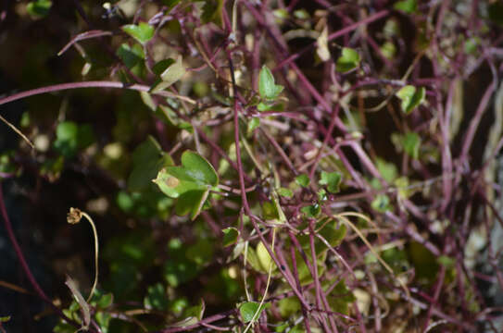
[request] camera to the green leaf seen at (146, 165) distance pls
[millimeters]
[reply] I'd estimate 158mm.
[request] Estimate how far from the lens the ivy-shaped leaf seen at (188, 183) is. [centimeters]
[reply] That's 14cm.
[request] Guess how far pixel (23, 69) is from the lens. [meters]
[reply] Close to 0.21m.
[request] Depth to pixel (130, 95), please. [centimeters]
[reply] 21cm from the camera.
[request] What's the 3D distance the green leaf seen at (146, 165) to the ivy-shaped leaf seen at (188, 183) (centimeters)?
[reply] It comes to 3cm.
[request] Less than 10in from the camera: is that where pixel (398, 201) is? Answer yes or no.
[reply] yes
